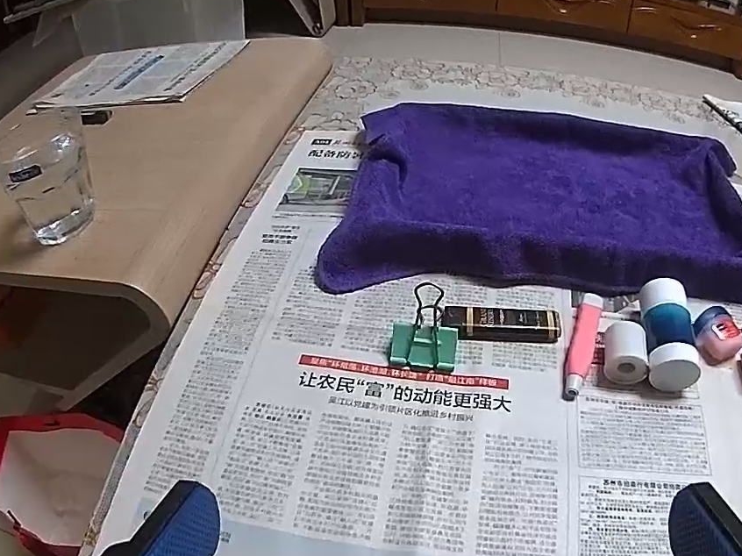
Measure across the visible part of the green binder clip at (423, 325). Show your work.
Physical size ≈ 3.9 cm
Edge pixels: (395, 322), (454, 329)
Size in pixels = sqrt((454 - 395)^2 + (329 - 322)^2) = 59 px
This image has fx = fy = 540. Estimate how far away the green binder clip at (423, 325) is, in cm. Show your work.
Depth = focal length * physical size / size in pixels = 540 * 3.9 / 59 = 35.7 cm
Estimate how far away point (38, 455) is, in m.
0.488
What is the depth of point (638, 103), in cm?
64.6
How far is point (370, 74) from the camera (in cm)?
65.6
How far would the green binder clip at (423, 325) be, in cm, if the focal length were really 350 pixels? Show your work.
Depth = focal length * physical size / size in pixels = 350 * 3.9 / 59 = 23.1 cm
